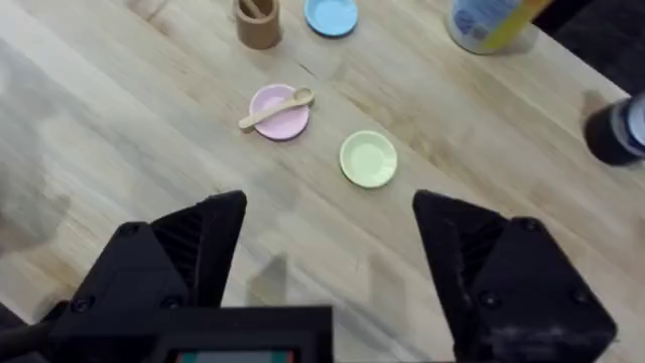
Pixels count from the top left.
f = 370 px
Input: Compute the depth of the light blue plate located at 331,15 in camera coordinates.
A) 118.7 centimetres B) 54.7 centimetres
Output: B) 54.7 centimetres
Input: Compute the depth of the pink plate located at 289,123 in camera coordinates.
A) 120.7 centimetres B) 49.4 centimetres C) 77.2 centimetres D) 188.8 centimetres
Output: B) 49.4 centimetres
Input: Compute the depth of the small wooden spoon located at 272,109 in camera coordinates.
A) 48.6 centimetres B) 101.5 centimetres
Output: A) 48.6 centimetres
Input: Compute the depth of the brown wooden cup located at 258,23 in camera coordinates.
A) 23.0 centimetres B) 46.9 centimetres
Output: B) 46.9 centimetres
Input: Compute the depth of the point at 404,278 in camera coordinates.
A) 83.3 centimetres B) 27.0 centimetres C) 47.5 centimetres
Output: C) 47.5 centimetres
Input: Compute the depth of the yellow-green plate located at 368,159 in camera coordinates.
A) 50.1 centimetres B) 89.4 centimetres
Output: A) 50.1 centimetres
